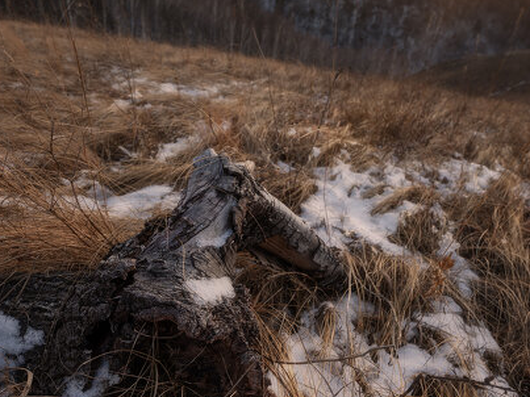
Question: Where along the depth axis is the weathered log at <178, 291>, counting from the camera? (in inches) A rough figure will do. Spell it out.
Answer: thirty-six inches

